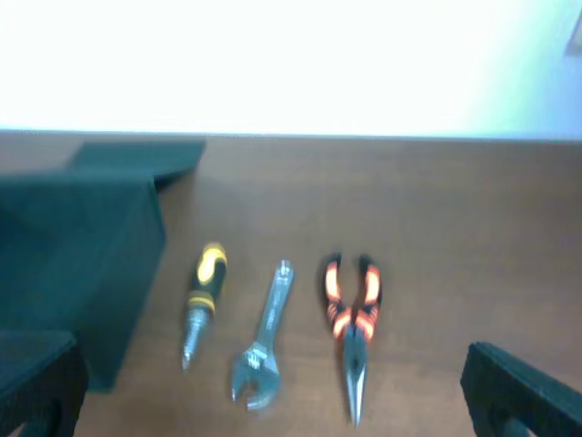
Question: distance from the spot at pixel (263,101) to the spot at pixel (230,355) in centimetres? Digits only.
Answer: 42.0

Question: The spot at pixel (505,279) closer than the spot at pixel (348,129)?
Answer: yes

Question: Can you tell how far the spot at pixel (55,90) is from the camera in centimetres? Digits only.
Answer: 62.7

